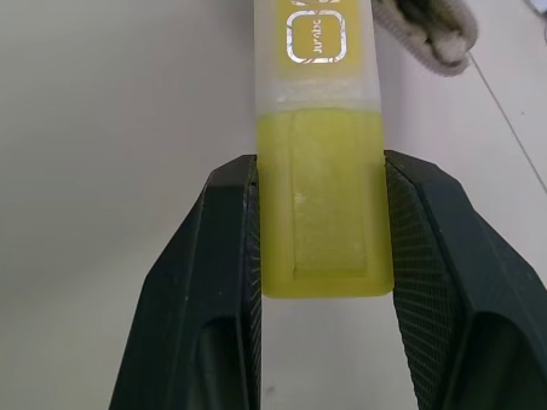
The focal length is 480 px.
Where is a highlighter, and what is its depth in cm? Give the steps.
Pixel: (321, 146)
Edges: (255, 72), (375, 68)
Span in the image = √((375 - 255)² + (72 - 68)²) = 120 px
Real span ≈ 2.4 cm
Depth = focal length × real span / span in the image = 480 × 2.4 / 120 = 9.6 cm
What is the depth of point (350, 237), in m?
0.086
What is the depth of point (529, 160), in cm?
27.4
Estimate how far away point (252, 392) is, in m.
0.065
